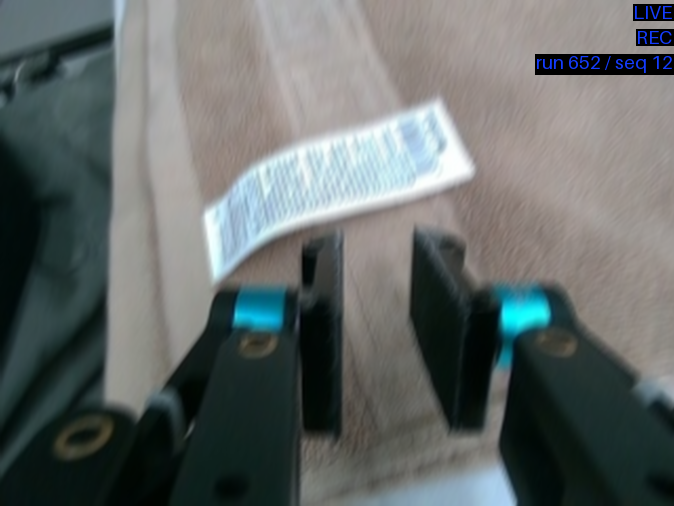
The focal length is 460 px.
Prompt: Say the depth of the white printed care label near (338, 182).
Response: 16.6 cm

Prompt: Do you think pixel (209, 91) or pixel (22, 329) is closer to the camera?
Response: Pixel (209, 91)

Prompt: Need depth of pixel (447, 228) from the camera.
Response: 15.2 cm

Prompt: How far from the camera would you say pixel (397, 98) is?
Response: 18.5 cm

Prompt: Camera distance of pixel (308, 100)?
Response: 19.4 cm

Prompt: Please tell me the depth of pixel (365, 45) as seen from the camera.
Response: 20.4 cm

